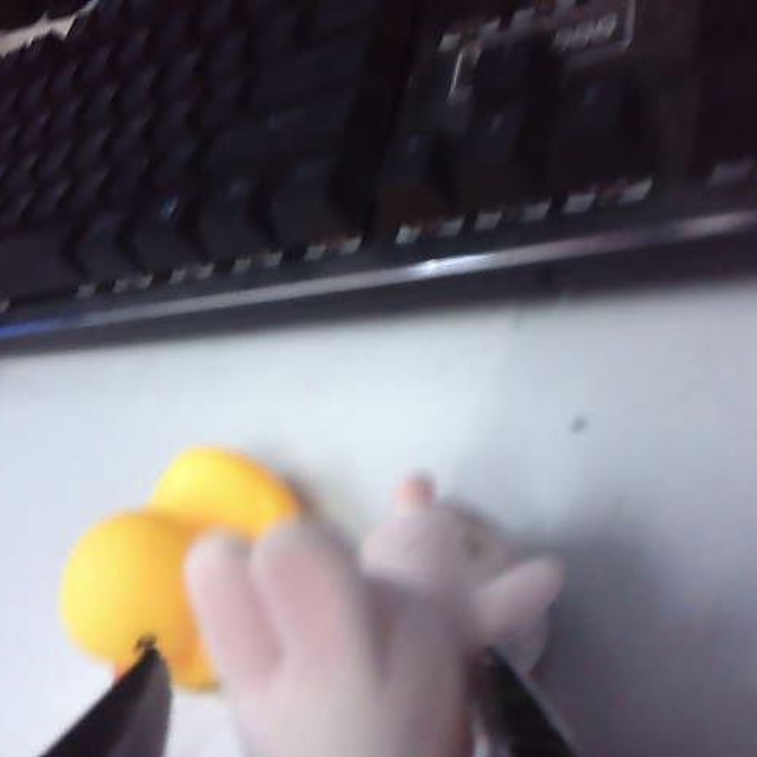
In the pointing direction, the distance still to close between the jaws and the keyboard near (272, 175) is 0.110 meters.
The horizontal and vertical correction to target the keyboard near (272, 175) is 0.022 meters left and 0.032 meters up.
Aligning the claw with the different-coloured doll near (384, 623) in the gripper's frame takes 0.008 meters right and 0.011 meters up.
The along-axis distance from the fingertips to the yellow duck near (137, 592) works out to 0.025 meters.
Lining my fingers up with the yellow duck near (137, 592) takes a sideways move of 0.036 meters left.
